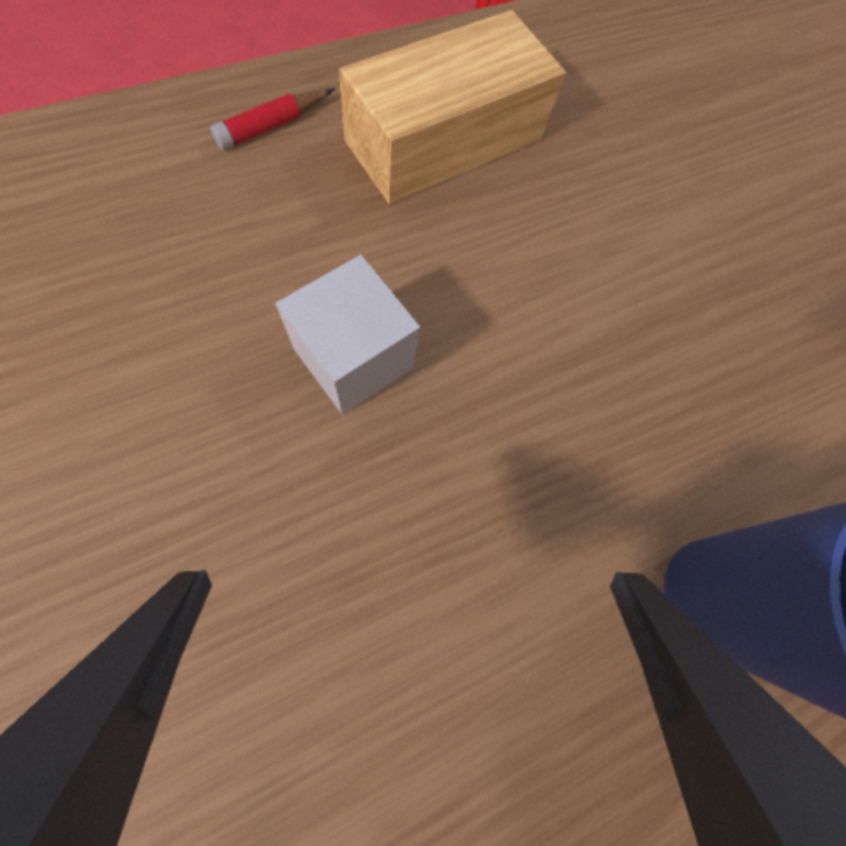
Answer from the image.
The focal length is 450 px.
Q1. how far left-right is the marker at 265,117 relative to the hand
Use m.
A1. Just about 0.096 metres left.

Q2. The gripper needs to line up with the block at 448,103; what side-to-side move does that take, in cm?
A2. Roughly 2.0 centimetres right.

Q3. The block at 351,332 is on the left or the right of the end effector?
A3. Should be left.

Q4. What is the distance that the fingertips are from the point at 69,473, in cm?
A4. Looks like 20.9 centimetres.

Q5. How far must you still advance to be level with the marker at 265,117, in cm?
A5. Around 28.0 centimetres forward.

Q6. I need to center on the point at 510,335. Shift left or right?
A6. The point at 510,335? right.

